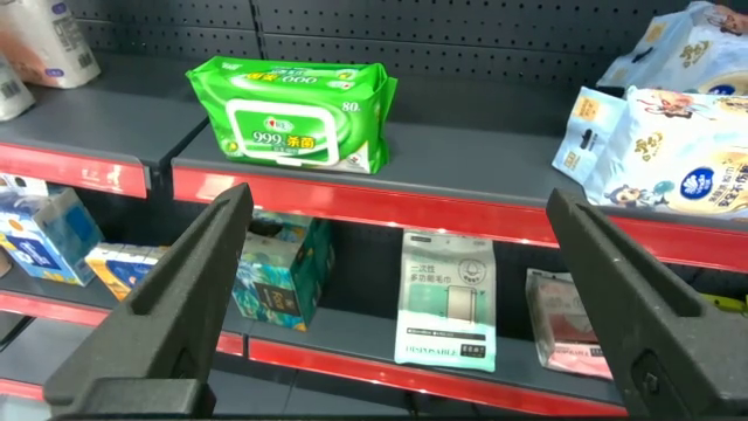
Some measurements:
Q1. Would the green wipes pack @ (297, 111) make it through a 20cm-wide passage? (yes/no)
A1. yes

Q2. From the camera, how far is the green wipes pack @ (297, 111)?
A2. 37.5cm

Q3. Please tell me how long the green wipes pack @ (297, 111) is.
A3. 19.3cm

